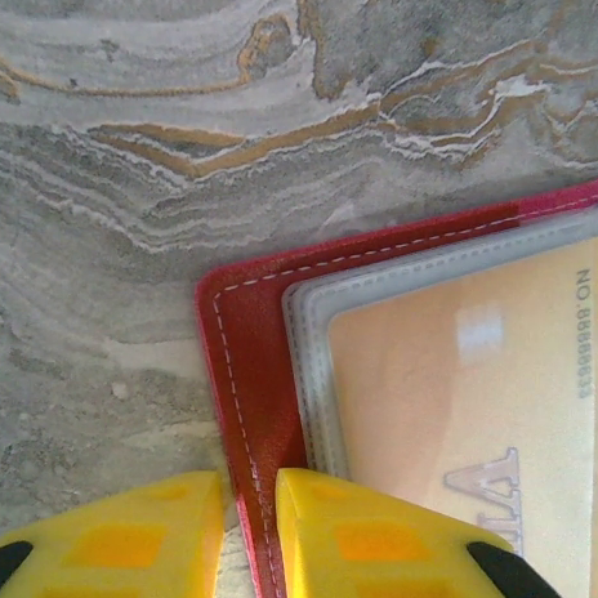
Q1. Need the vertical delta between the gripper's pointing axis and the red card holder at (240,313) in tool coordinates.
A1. 3.5cm up

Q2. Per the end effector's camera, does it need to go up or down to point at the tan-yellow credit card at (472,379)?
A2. up

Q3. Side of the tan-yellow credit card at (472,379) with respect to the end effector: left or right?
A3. right

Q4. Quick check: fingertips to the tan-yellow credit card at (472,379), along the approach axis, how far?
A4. 0.6cm

